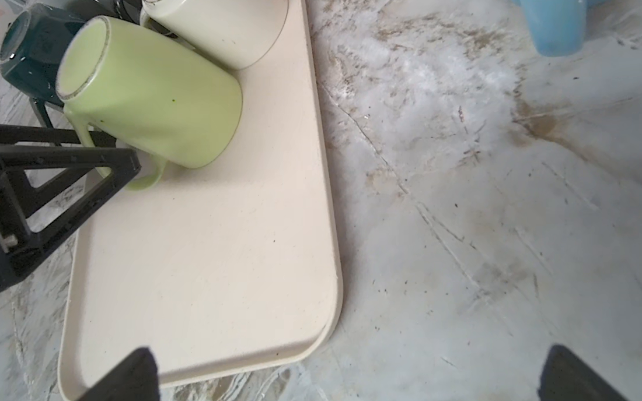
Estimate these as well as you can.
<question>Which one is more in the foreground, the spot at (562, 319) or the spot at (498, 64)?</question>
<answer>spot at (562, 319)</answer>
<question>Depth-wise, which is further back, the spot at (192, 200) or the spot at (593, 376)?</question>
<answer>spot at (192, 200)</answer>
<question>Find the distance between the spot at (381, 302) and the camera. Give it in cm. Round it. Digits only.</question>
<answer>22</answer>
<question>Am I right that the spot at (447, 383) is closer to the camera than the spot at (104, 27), or not? Write 1 for yes and 0 for no.</question>
<answer>1</answer>
